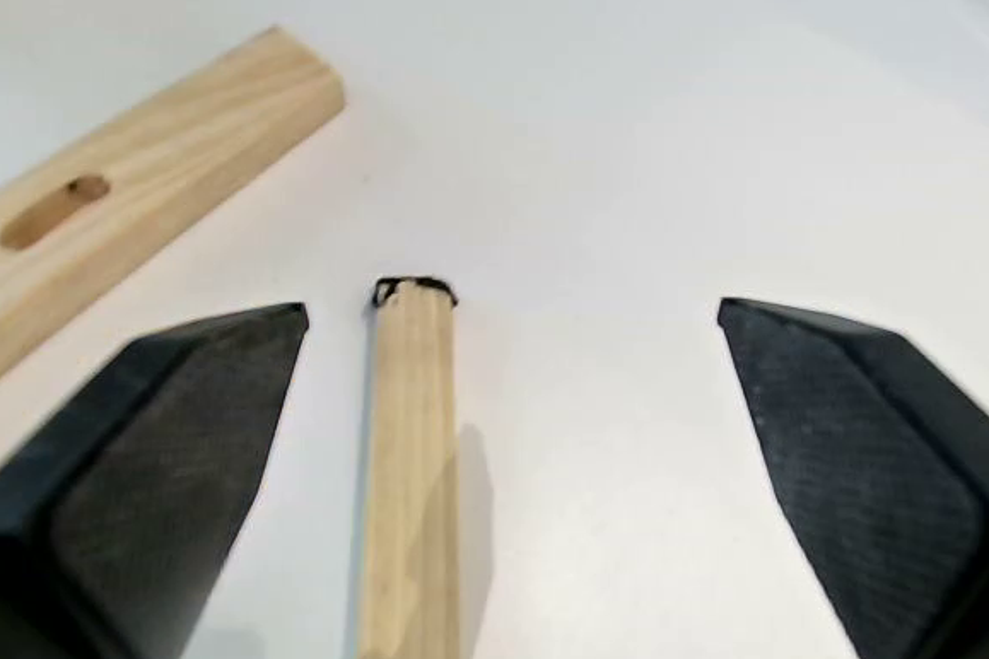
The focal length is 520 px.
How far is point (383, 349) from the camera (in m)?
0.16
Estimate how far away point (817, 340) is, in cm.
7.2
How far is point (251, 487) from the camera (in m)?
0.08
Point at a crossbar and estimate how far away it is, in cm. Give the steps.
Position in the image: (409, 495)
Endpoints: (364, 479), (458, 479)
Span in the image = 458 - 364 = 94 px
Real span: about 2.5 cm
Distance = focal length * real span / span in the image = 520 * 2.5 / 94 = 13.8 cm
